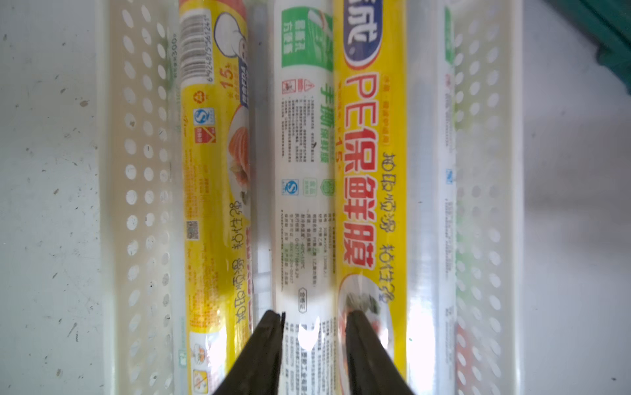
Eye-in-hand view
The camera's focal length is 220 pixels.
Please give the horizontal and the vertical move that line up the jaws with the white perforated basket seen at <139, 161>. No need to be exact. 11 cm left and 4 cm up, roughly.
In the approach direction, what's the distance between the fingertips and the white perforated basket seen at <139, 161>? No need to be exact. 7 cm or so.
